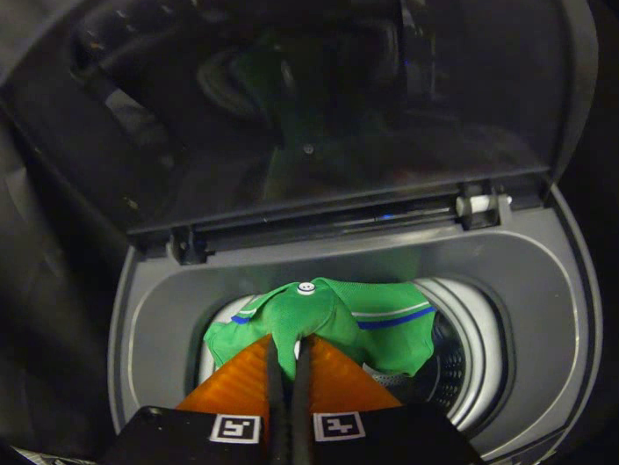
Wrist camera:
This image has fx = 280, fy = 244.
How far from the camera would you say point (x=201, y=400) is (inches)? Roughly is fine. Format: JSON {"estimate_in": 3}
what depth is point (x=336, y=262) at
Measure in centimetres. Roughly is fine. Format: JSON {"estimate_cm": 20}
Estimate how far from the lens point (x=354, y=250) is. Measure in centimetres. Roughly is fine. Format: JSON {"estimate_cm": 19}
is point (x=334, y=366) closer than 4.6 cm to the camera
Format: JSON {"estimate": false}
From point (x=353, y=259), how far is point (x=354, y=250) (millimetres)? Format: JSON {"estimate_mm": 10}
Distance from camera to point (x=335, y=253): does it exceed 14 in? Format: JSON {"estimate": false}
